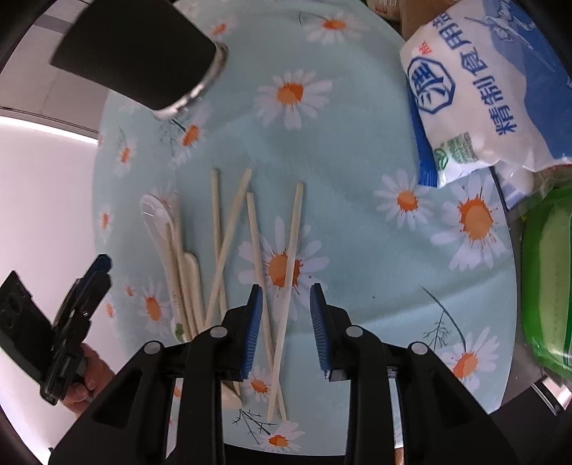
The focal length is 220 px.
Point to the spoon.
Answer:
[157, 218]

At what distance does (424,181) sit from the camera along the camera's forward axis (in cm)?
11.4

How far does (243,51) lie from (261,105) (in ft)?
0.292

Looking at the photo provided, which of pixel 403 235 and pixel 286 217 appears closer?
pixel 403 235

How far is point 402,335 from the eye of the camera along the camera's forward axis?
11.7 centimetres

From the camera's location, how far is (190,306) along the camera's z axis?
0.172 m

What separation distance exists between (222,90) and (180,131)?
0.058 metres

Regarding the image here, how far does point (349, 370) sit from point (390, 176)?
0.363ft

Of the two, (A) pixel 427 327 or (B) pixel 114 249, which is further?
(B) pixel 114 249

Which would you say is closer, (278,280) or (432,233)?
(432,233)

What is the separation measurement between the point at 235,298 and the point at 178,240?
2.62 inches

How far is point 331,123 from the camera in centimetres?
13.4

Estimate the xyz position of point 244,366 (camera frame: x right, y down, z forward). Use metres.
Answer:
(-0.014, 0.045, 0.066)

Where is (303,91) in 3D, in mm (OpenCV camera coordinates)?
(15, -111, 141)

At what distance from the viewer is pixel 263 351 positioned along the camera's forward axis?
5.92 inches

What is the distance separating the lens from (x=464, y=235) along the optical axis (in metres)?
0.104

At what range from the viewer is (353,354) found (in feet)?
0.225

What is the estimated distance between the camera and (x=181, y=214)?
17.9 centimetres

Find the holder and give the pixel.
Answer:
(142, 53)
